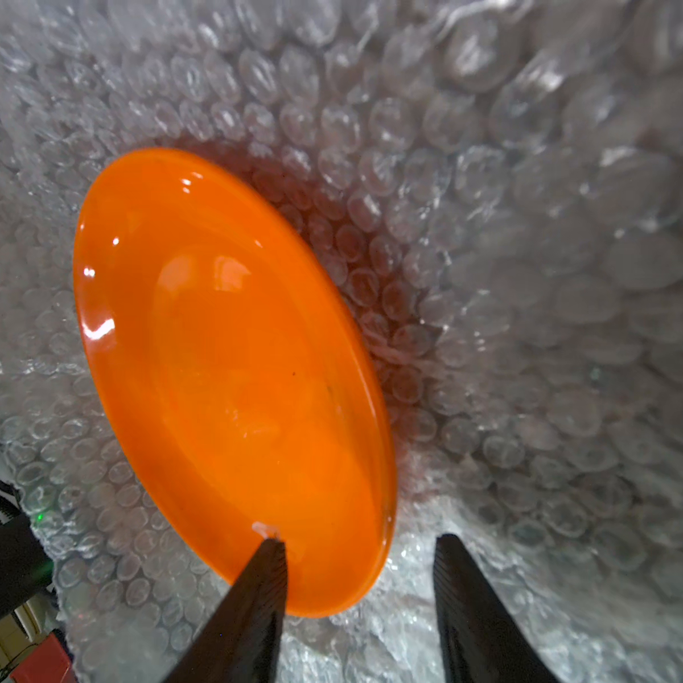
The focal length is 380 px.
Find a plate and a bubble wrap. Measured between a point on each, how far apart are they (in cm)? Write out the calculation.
Plate: pixel (227, 378), depth ~ 13.6 cm
Bubble wrap: pixel (583, 236), depth ~ 6.8 cm
Offset in the image plane ~ 9.1 cm
Depth offset = 13.6 - 6.8 = 6.8 cm
Straight-line distance = sqrt(offset in the image plane**2 + depth offset**2) = sqrt(9.1**2 + 6.8**2) = 11.4 cm
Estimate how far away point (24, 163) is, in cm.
14.7
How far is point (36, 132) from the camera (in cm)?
13.1
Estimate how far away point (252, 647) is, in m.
0.07
